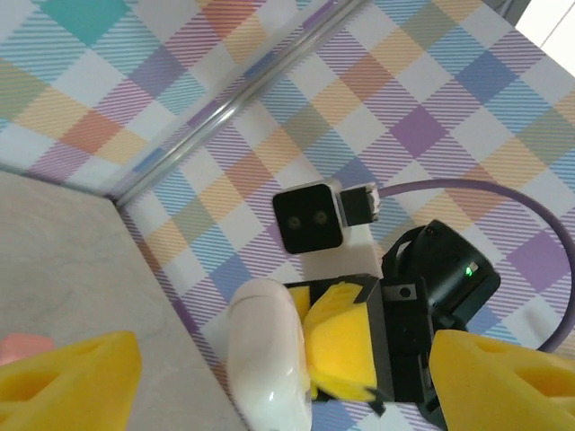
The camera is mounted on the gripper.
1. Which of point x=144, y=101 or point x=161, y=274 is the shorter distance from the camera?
Point x=144, y=101
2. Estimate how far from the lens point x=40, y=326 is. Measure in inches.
About 17.8 inches
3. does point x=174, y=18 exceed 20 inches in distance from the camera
Yes
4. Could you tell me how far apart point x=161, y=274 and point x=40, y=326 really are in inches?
About 16.1 inches
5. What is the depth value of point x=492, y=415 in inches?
About 2.8 inches
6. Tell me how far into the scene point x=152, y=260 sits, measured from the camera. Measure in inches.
About 34.3 inches
